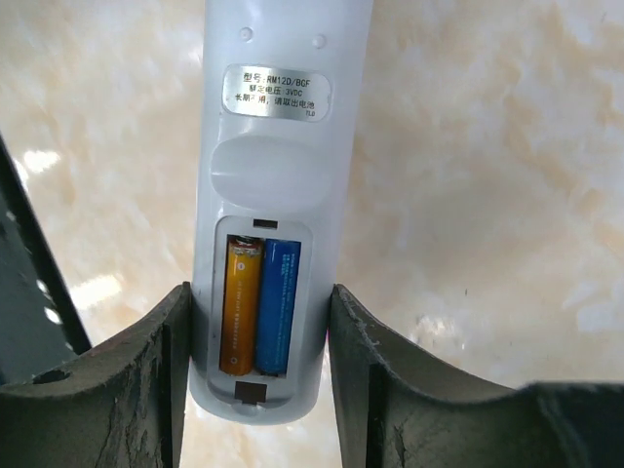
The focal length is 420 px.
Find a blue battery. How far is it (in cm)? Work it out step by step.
Position in the image: (281, 260)
Edges: (260, 305), (294, 308)
Size in pixels = √((294 − 260)² + (308 − 305)²) = 34 px
Real size ≈ 1.0 cm
Distance = focal length × real size / size in pixels = 420 × 1.0 / 34 = 12.4 cm
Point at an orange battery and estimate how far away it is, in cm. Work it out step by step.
Position in the image: (244, 265)
Edges: (236, 375), (246, 237)
Size in pixels = √((246 − 236)² + (375 − 237)²) = 138 px
Real size ≈ 4.4 cm
Distance = focal length × real size / size in pixels = 420 × 4.4 / 138 = 13.4 cm
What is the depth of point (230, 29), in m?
0.11
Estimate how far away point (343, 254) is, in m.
0.20
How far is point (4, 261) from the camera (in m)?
0.25
